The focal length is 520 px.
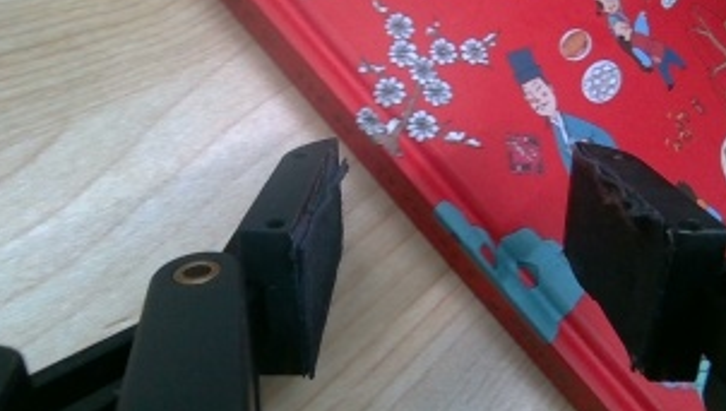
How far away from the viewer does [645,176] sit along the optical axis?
78mm

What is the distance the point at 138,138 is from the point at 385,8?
6.1 centimetres

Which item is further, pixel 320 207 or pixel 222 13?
pixel 222 13

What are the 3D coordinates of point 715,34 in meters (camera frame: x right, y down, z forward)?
(0.115, -0.056, 0.159)

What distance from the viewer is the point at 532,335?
0.369 ft

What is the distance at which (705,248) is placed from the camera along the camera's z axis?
63 millimetres

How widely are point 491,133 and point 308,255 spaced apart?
65mm

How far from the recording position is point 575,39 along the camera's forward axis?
0.449 feet

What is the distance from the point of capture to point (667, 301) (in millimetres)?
66

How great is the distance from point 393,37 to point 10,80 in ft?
0.249

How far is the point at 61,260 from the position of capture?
0.095 m

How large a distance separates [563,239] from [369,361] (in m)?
0.045

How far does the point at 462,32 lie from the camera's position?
0.125 meters

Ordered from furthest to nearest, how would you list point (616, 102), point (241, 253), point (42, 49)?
1. point (616, 102)
2. point (42, 49)
3. point (241, 253)

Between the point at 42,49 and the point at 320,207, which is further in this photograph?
the point at 42,49

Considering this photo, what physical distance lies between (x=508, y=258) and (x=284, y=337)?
0.059m

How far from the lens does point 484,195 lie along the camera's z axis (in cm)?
11.5

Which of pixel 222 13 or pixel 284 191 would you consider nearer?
pixel 284 191

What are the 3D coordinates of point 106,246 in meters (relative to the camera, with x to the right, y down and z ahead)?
(-0.046, 0.007, 0.097)

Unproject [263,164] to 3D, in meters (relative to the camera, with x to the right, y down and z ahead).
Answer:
(-0.021, -0.009, 0.111)

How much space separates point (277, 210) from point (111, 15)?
6.8 centimetres

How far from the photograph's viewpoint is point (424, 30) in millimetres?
122

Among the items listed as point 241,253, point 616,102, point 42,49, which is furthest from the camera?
point 616,102
